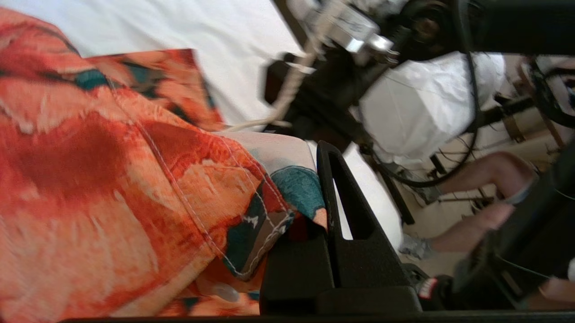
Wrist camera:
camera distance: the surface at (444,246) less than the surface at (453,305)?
no
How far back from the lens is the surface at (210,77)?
46.6 cm
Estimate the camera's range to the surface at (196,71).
44.6 cm
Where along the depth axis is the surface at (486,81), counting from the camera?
115.5 cm
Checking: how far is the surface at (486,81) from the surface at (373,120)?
53.1 cm
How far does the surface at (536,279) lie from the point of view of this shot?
33.0 cm
